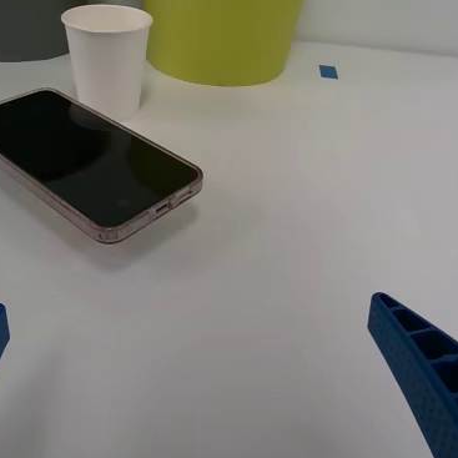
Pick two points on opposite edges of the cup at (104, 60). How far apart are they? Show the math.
Physical span ≈ 6.1 cm
Opposite edges: (71, 56), (145, 67)
Apparent span = √((145 − 71)² + (67 − 56)²) = 75 px
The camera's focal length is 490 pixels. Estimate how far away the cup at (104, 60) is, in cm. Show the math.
Depth = focal length × physical span / apparent span = 490 × 6.1 / 75 = 39.9 cm
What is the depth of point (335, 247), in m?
0.302
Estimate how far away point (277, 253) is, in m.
0.294
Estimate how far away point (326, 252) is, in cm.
29.8
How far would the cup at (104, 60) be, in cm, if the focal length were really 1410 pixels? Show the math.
Depth = focal length × physical span / apparent span = 1410 × 6.1 / 75 = 114.7 cm
